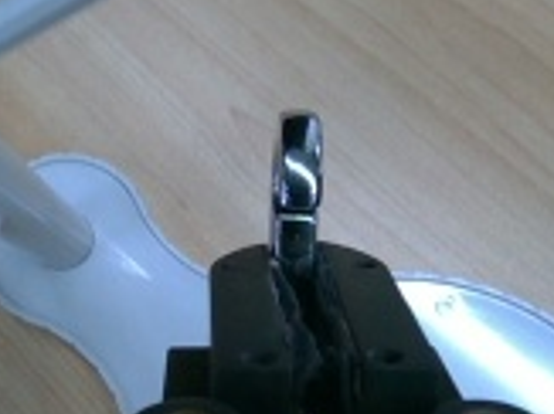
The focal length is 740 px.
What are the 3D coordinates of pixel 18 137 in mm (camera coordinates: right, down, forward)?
(-93, -25, 263)

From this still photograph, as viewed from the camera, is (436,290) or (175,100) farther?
(175,100)

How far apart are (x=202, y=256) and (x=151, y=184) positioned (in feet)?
0.103

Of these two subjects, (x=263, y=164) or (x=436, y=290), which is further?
(x=263, y=164)

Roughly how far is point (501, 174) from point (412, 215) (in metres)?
0.033

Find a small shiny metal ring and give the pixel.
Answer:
[297, 181]

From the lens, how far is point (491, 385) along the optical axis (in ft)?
0.754

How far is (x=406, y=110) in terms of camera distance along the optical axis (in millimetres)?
263

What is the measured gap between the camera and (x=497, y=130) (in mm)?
261

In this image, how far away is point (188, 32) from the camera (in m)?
0.271

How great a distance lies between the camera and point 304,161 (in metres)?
0.105

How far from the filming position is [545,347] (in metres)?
0.231

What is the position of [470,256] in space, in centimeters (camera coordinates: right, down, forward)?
(6.4, 1.7, 25.0)

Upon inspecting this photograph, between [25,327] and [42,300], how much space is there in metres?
0.017

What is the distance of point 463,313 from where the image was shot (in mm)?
234

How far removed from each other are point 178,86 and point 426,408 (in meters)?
0.206

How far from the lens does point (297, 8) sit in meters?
0.273
